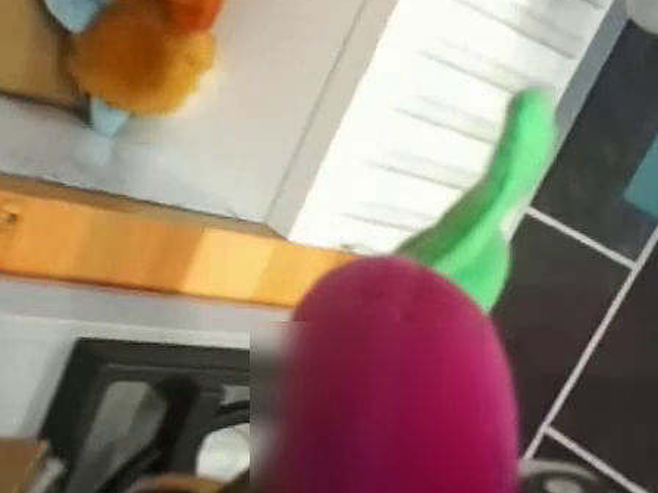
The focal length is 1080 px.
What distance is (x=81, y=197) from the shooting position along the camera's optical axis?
0.28 metres

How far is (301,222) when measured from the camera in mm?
335

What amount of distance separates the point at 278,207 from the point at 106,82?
0.07 metres

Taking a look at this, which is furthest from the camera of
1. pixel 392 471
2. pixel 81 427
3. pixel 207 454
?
pixel 207 454

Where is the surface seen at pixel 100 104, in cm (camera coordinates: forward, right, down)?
(35.2, -7.5, -4.6)

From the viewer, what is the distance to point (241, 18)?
362 mm

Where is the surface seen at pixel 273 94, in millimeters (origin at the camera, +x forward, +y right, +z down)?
(349, -18, -48)

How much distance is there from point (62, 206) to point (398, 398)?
0.513ft

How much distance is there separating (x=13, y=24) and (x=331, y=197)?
110 millimetres

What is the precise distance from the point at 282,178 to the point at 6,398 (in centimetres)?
12.2

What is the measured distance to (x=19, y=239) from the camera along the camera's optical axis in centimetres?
25.7

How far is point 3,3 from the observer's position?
32.2 centimetres

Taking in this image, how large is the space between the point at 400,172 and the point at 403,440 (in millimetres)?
236

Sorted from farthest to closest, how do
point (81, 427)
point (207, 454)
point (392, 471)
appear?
point (207, 454), point (81, 427), point (392, 471)

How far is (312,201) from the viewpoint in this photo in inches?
13.13

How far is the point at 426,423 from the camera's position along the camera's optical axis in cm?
12.5

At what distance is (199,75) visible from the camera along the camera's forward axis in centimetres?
34.8

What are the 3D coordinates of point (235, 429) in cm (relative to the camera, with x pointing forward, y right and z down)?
(31.6, -2.8, 5.4)

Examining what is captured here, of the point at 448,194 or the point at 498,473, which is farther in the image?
the point at 448,194

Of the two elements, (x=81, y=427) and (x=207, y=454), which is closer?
(x=81, y=427)

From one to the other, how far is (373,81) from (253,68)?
0.156 ft

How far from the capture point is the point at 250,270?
320mm
